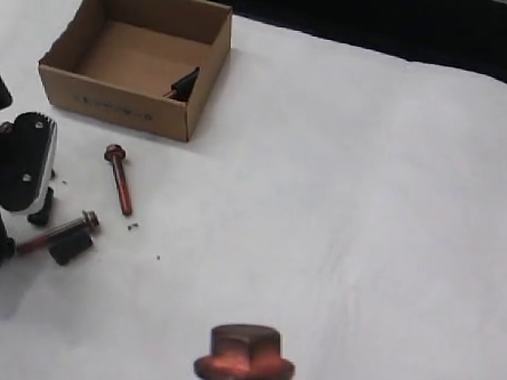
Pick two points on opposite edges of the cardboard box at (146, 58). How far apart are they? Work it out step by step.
Physical span ≈ 16.0 cm
Endpoints: (60, 36), (218, 77)
Span in pixels = sqrt((218 - 60)^2 + (77 - 36)^2) = 163 px
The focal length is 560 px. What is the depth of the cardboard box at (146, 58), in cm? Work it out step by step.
Depth = focal length * physical span / span in pixels = 560 * 16.0 / 163 = 55.0 cm
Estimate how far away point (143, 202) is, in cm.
51.8
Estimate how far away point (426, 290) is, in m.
0.482
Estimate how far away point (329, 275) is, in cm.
48.7
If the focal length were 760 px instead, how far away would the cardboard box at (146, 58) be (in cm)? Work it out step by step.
Depth = focal length * physical span / span in pixels = 760 * 16.0 / 163 = 74.6 cm
